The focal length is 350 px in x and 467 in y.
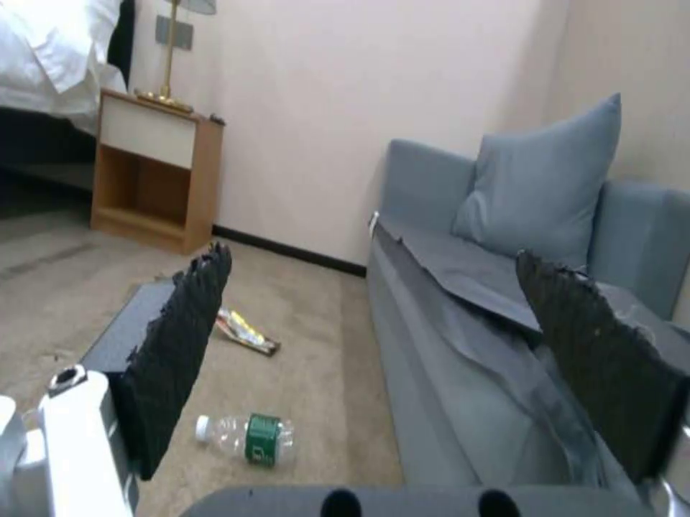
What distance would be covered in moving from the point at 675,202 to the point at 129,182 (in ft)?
6.69

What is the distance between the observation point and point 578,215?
1.15m

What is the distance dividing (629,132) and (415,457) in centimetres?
121.1

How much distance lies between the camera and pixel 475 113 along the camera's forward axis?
1808 millimetres

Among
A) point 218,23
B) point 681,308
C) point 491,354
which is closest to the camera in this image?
point 491,354

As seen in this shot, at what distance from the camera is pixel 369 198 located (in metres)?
1.86

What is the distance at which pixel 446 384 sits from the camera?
519mm

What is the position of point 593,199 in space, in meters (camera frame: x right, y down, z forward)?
(0.814, -0.150, 1.141)

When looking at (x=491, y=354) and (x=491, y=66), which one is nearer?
(x=491, y=354)

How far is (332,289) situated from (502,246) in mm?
733

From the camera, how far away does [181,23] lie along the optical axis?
1.72 meters

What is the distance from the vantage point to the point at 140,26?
1711 millimetres

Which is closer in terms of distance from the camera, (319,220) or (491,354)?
(491,354)

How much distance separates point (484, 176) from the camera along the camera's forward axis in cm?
159.8

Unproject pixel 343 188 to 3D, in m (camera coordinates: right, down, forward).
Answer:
(-0.008, -0.286, 1.852)

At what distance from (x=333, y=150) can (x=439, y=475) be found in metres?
1.48

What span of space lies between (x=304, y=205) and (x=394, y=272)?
970 mm

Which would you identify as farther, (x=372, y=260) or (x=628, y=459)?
(x=372, y=260)

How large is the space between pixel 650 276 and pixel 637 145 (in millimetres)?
398

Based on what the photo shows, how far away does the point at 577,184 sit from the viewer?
1.15m

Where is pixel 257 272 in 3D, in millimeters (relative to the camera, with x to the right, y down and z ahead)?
(-388, 40, 1549)

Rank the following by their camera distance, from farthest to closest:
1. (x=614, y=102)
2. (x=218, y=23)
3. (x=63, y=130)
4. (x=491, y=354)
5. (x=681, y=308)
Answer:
1. (x=218, y=23)
2. (x=63, y=130)
3. (x=614, y=102)
4. (x=681, y=308)
5. (x=491, y=354)

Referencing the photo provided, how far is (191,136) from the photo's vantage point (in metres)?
1.42
